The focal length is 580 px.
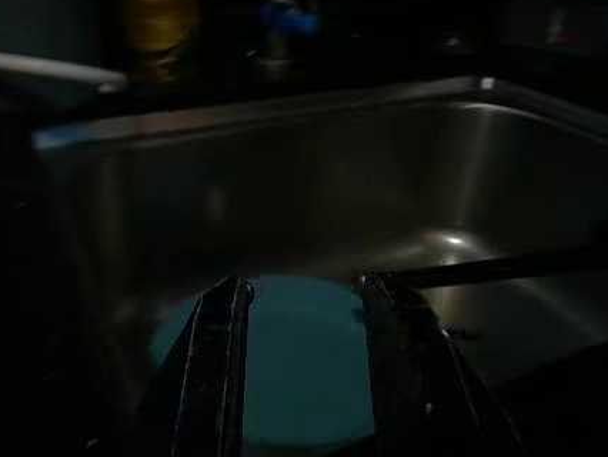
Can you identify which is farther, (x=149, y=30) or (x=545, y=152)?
(x=545, y=152)

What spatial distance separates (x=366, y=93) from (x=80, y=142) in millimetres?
290

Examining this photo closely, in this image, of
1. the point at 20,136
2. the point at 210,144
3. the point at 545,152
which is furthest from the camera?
the point at 545,152

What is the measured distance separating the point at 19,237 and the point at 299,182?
1.062 feet

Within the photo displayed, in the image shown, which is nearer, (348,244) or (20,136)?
(20,136)

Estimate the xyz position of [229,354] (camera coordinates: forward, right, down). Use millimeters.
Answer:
(83, -11, 18)

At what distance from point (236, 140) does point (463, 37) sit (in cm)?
34.3

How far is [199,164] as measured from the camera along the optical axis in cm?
51.6

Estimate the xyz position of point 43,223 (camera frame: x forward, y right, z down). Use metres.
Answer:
(0.307, -0.143, -0.003)

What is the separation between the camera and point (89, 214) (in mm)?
441

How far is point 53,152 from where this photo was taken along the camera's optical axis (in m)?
0.450

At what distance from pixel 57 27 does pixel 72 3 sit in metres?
0.022

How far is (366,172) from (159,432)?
55.7 centimetres

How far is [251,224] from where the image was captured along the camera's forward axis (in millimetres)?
569

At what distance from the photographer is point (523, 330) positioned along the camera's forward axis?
1.987 feet

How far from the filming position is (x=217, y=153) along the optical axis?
52.2cm

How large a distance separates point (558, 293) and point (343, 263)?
226 millimetres

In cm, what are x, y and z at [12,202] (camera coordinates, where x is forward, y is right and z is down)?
(32.4, -16.9, -1.5)

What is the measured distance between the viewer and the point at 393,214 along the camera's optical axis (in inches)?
25.83

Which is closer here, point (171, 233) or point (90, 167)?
point (90, 167)

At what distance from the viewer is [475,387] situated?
0.079 meters

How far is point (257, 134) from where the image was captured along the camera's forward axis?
535 mm

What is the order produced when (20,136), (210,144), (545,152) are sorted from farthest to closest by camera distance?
1. (545,152)
2. (210,144)
3. (20,136)
